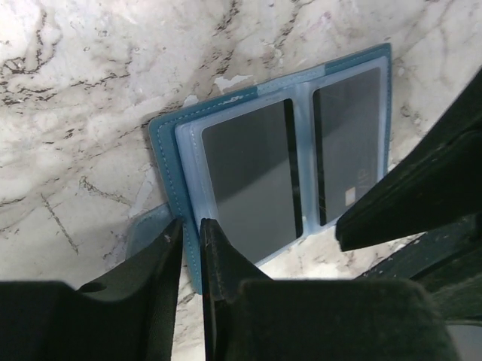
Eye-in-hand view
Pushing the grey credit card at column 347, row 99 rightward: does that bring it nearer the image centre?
no
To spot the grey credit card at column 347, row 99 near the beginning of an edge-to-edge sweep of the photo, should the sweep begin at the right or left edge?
right
